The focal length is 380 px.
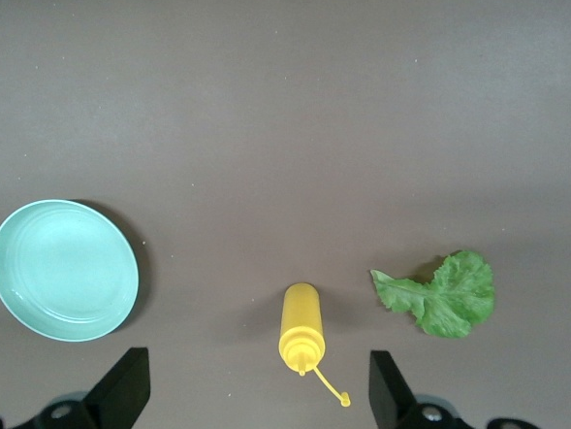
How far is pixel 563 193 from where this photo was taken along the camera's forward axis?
47.6cm

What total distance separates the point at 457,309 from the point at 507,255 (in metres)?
0.10

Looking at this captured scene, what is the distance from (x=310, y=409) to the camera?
549 mm

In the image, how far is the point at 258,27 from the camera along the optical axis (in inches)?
17.84

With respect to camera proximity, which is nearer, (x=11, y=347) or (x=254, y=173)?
(x=254, y=173)

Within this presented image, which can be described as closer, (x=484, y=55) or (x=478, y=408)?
(x=484, y=55)

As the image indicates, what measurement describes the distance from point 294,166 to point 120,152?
0.741ft

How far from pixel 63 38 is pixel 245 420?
577 millimetres

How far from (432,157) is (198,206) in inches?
12.15

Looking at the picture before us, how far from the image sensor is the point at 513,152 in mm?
469

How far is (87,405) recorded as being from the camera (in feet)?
0.37

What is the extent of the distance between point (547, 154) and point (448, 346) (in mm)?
286

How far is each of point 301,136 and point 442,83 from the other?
0.602 feet

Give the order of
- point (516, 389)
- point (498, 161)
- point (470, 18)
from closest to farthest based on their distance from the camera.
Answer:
1. point (470, 18)
2. point (498, 161)
3. point (516, 389)

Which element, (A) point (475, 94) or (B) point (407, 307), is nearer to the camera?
(A) point (475, 94)

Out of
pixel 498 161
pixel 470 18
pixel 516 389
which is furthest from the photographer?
pixel 516 389

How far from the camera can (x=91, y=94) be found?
0.47m

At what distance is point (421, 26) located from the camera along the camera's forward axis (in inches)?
17.58

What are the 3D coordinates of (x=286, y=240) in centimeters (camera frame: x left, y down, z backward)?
(-0.1, 3.4, -50.1)

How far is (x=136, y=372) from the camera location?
0.14 m

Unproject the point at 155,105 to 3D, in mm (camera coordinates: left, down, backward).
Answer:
(164, -138, -475)

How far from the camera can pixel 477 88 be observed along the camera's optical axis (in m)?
0.46

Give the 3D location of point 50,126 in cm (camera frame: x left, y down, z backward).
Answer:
(30.4, -11.4, -48.5)
